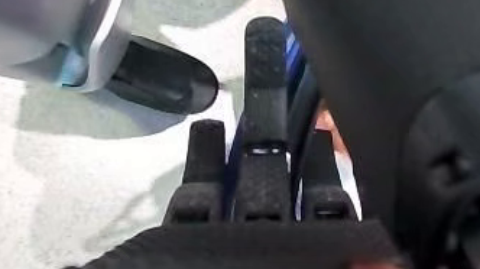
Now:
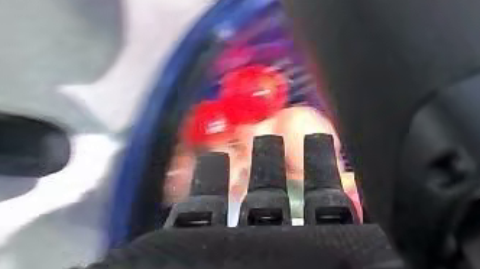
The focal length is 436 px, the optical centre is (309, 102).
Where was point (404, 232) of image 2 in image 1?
on the gripper
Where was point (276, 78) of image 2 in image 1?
hidden
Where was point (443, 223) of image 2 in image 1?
on the gripper
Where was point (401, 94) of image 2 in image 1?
on the gripper
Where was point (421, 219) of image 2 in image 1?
on the gripper
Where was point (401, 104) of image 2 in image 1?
on the gripper
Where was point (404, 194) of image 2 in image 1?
on the gripper
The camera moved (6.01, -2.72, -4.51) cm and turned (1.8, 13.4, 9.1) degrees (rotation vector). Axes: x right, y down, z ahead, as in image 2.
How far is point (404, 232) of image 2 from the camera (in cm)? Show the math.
In image 1: it moves with the camera, so can't triangulate
Estimated depth ≈ 6.4 cm
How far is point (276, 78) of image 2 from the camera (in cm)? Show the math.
In image 1: hidden, so can't triangulate
Estimated depth ≈ 49.6 cm
